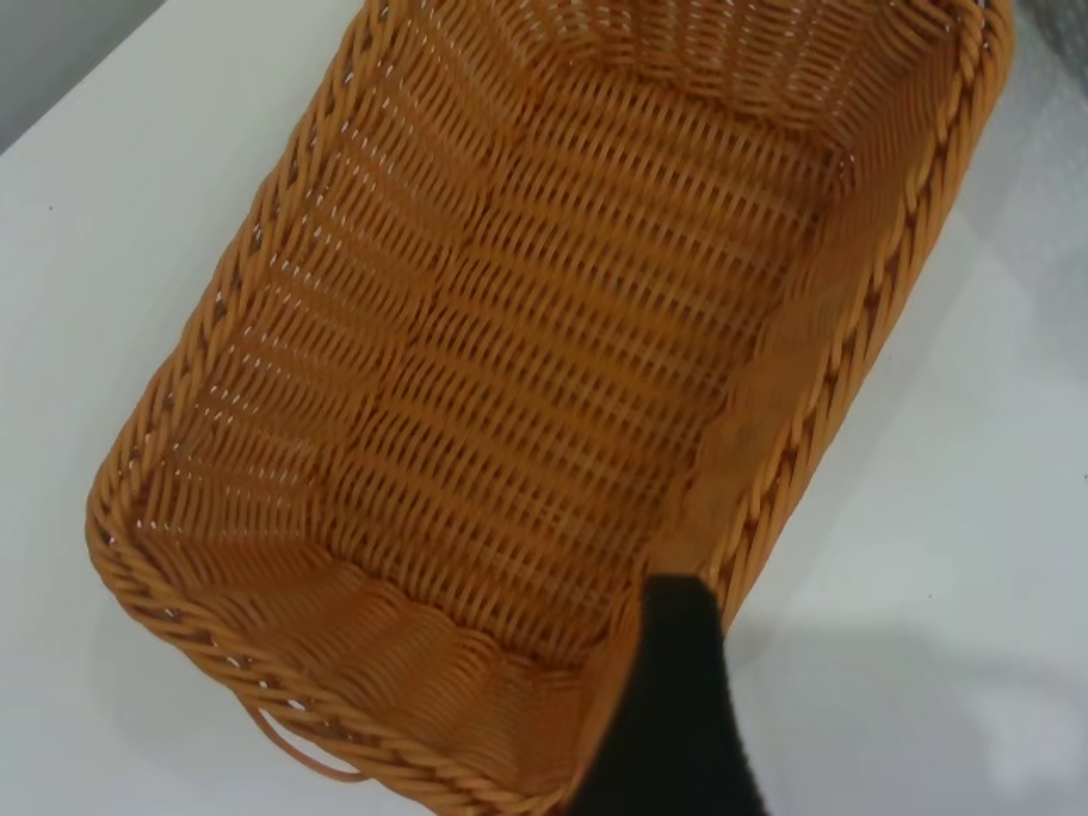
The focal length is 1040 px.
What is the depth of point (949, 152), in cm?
31.1
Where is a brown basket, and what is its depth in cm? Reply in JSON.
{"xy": [546, 315], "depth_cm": 40.6}
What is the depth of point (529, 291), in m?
0.41
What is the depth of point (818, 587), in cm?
38.1
